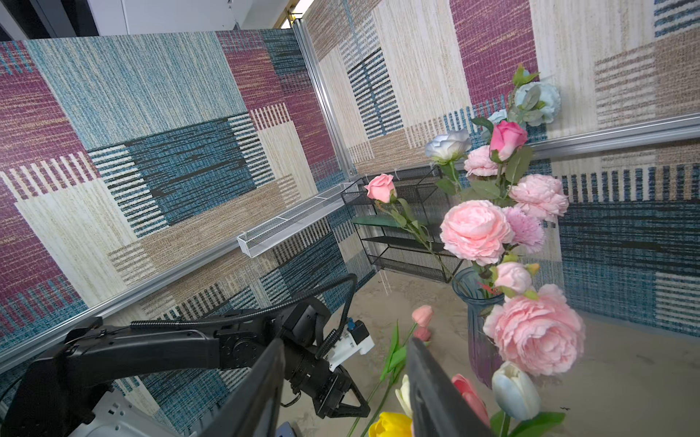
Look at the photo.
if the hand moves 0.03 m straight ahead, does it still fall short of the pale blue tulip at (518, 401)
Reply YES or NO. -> YES.
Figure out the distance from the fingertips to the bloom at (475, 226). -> ~23.9 cm.
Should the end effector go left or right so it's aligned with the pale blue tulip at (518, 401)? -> Right.
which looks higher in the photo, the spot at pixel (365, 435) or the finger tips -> The finger tips.
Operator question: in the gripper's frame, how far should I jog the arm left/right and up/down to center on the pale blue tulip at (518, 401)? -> Right 14.4 cm, down 13.5 cm.
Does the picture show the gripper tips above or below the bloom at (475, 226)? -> Below.
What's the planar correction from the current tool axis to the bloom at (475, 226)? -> Right 14.5 cm, down 4.7 cm.
